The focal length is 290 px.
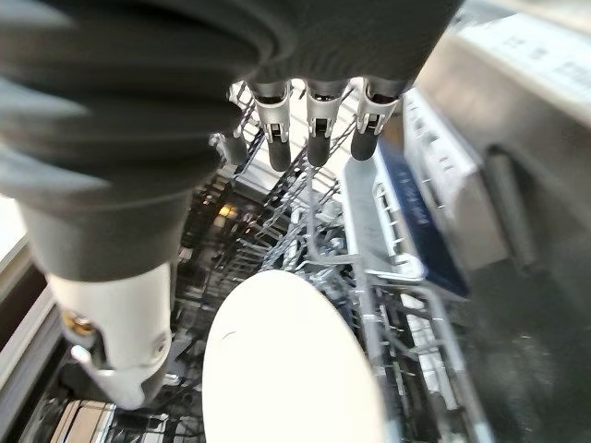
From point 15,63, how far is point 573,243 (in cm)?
14.3

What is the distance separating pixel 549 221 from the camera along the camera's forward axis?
3.83 inches

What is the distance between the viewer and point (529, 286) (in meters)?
0.133

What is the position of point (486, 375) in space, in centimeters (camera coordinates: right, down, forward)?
(12.1, 8.3, 17.4)

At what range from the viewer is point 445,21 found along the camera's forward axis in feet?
0.229

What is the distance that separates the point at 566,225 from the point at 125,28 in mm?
125

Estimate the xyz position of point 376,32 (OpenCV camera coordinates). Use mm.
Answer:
(22, -48, 69)

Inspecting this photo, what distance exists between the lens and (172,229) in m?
0.062

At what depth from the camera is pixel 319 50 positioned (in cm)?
7.2

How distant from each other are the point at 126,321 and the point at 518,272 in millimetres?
161

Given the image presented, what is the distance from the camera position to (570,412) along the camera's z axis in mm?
138

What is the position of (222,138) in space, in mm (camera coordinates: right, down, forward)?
(-30, -49, 147)

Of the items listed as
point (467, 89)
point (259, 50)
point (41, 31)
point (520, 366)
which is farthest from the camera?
point (520, 366)

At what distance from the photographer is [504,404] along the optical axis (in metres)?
0.163

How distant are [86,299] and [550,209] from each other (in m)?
0.134

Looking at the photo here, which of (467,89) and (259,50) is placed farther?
(467,89)

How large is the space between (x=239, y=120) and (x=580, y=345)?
17.0cm

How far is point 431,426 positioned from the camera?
13.6cm

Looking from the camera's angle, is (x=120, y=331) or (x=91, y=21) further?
(x=120, y=331)

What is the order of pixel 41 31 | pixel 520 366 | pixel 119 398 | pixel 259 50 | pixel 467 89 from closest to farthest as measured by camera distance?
pixel 41 31 < pixel 259 50 < pixel 119 398 < pixel 467 89 < pixel 520 366

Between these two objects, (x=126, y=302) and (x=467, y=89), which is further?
(x=467, y=89)

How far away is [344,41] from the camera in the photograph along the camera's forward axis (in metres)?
0.070

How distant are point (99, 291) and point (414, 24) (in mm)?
93
